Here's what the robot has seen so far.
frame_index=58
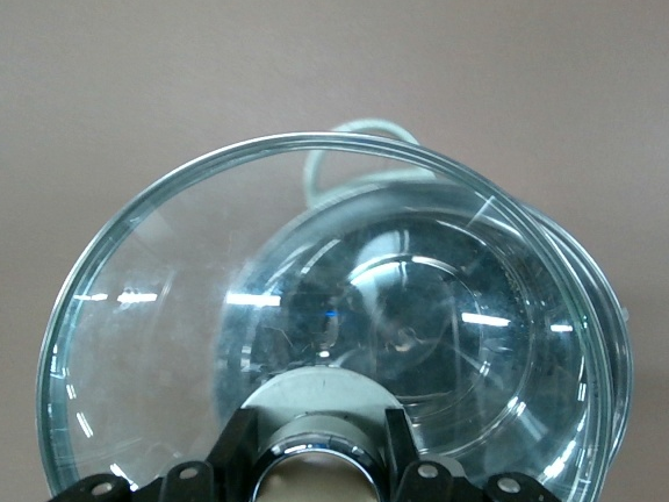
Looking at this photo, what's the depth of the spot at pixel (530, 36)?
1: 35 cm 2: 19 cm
1
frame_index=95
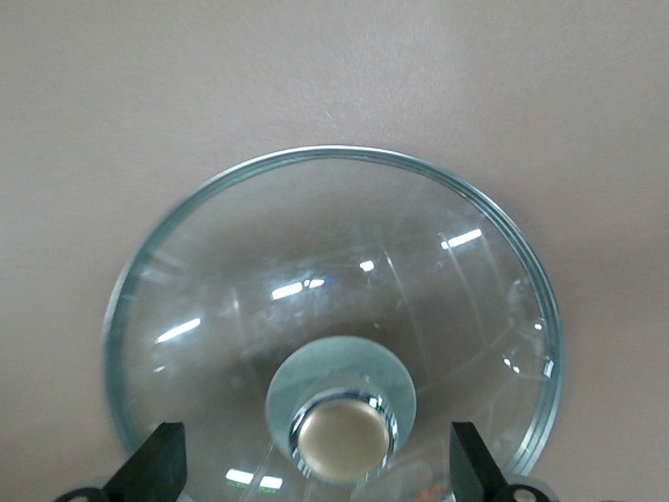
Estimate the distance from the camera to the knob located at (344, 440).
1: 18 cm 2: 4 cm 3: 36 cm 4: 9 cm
1
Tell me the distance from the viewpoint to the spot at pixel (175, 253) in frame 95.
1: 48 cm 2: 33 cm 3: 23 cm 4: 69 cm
3
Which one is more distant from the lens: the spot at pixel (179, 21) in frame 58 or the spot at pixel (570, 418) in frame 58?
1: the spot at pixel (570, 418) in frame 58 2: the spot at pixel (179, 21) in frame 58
2
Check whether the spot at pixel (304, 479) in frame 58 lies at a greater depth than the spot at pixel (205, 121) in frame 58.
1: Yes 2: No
2
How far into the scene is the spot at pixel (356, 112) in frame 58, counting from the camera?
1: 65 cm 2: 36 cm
2
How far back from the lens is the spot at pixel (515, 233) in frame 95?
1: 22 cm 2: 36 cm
1
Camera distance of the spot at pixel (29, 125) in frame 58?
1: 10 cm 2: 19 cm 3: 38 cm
3
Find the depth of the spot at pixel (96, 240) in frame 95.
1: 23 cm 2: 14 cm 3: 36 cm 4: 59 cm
1
